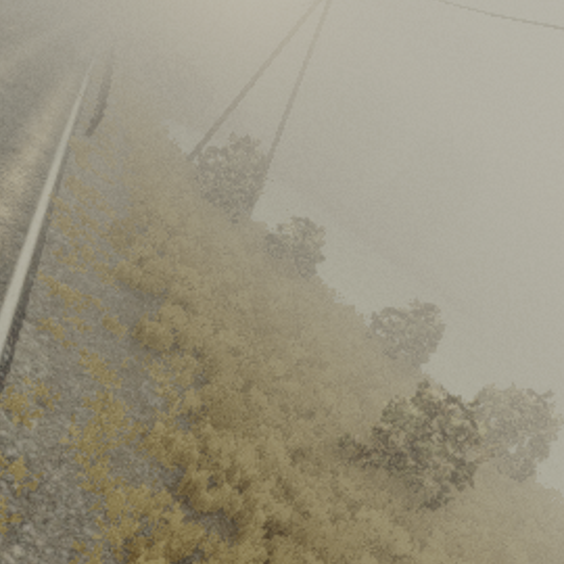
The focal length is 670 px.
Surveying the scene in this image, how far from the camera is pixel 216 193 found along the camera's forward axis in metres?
24.8

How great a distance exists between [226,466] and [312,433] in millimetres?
3735

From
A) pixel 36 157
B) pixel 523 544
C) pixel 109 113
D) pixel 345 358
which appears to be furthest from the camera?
pixel 109 113

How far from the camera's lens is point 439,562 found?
11.0 metres

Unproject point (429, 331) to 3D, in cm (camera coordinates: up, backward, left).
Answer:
(-172, -2329, -528)

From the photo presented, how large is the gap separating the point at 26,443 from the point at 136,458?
1546 millimetres

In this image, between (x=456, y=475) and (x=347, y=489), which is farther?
(x=456, y=475)

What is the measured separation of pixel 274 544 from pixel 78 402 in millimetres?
3179

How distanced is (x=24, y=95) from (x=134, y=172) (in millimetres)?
4041

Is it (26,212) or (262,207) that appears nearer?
(26,212)

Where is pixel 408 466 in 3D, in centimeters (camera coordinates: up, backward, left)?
(-332, -1196, -232)

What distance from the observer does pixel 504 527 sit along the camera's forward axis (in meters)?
14.8

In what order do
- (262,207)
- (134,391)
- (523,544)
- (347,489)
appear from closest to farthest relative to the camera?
(134,391) < (347,489) < (523,544) < (262,207)

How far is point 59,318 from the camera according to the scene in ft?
34.8

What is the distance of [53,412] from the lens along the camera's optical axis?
27.7 ft

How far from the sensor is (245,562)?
7349 mm

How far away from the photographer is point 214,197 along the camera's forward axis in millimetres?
25230

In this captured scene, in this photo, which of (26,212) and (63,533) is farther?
(26,212)
